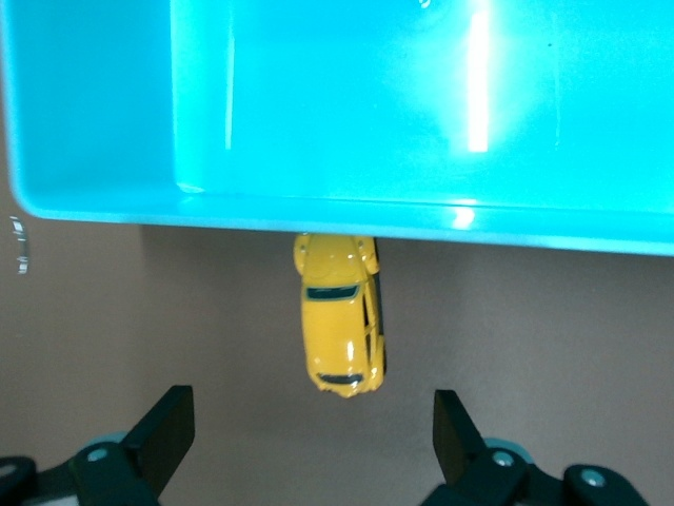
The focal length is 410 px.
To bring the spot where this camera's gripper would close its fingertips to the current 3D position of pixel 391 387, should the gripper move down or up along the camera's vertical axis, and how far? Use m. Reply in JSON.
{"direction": "down", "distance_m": 0.021}

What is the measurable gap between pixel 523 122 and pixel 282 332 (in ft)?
0.625

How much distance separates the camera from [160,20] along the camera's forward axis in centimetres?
24.0

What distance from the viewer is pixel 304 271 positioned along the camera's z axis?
235 millimetres

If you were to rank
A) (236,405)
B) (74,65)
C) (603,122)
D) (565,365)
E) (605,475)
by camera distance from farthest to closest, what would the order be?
(236,405) > (565,365) > (603,122) > (74,65) > (605,475)

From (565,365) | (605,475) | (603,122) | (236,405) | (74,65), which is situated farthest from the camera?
(236,405)

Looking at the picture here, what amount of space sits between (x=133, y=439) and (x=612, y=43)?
0.270 metres

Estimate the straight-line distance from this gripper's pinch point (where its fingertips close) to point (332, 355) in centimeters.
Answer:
6.7

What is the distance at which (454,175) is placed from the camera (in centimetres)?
23.1

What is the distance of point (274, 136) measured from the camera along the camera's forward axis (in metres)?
0.248

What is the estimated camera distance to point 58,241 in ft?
0.958

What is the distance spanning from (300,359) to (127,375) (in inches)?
5.29

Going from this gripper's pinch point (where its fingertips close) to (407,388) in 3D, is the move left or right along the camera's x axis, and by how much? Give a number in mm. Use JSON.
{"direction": "right", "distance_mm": 53}

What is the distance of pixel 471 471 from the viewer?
0.100m

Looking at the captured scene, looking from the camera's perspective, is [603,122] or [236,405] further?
[236,405]

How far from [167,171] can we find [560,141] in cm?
23.0

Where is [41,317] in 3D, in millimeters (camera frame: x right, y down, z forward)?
(-226, 46, 305)

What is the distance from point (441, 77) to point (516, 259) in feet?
0.363

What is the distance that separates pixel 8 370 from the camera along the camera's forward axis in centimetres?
31.9

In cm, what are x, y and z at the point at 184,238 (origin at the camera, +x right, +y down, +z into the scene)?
(-10.4, -1.2, 27.2)

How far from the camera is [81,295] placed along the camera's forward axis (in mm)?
295

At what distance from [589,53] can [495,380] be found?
0.186 m

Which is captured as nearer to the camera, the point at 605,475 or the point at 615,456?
the point at 605,475

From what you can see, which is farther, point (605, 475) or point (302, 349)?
point (302, 349)

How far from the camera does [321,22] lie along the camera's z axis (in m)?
0.233

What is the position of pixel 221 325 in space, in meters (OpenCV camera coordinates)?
(-0.080, 0.046, 0.277)

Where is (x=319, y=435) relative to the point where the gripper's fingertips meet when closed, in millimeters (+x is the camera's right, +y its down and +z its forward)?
(-4, 58, 111)
